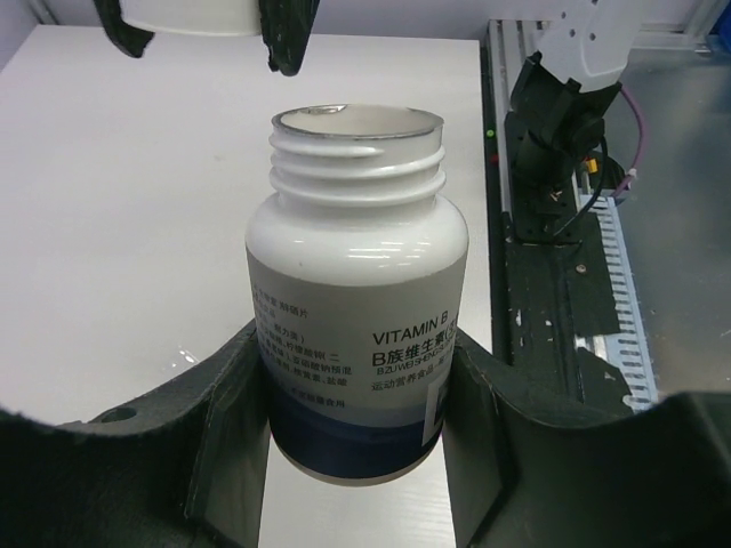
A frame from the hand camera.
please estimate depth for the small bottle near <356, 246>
approx. 8.2 centimeters
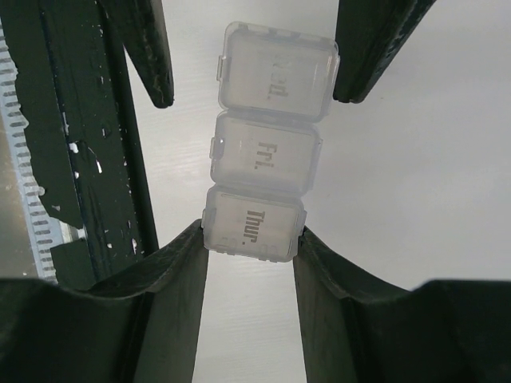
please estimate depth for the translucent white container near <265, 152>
approx. 12.1 centimeters
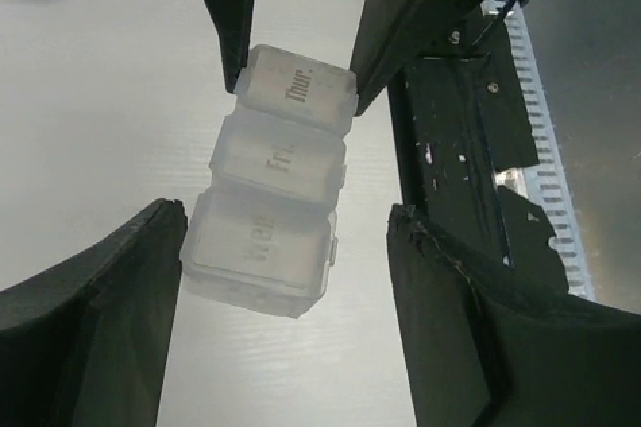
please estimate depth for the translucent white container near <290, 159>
approx. 17.0 centimeters
